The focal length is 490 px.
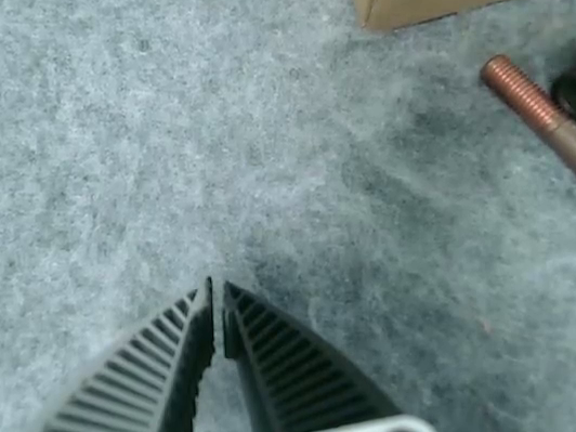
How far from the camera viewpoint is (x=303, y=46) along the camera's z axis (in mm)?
170

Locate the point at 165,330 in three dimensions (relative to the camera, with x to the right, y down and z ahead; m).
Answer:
(-0.027, 0.025, 0.106)

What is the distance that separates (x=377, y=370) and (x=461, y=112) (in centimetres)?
8.7

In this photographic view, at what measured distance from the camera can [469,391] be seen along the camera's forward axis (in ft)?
0.473

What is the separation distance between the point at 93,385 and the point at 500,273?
0.390ft

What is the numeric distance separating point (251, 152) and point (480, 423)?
10.7 cm

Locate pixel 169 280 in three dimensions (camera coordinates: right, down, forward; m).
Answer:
(-0.038, 0.021, 0.153)

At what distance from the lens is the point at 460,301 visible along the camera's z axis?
5.90 inches

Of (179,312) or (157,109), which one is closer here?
(179,312)

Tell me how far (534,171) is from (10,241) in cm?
17.1

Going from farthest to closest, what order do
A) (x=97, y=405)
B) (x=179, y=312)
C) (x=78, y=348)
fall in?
(x=78, y=348) > (x=179, y=312) > (x=97, y=405)

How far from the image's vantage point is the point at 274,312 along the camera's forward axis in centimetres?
11.4

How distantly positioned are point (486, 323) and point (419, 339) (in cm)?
2.0

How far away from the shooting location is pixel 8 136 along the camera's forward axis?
168 mm

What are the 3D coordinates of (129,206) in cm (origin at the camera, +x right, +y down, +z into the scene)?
(-5.3, -0.3, 16.0)

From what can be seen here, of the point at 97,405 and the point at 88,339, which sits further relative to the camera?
the point at 88,339

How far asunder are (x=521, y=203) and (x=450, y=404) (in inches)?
2.55

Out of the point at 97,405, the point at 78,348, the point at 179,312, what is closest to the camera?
the point at 97,405

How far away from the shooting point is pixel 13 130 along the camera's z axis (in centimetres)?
16.8

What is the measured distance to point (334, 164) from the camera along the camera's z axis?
6.28 inches

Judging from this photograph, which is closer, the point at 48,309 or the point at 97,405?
the point at 97,405

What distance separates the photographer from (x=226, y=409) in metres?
0.144

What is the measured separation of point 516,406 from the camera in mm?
143
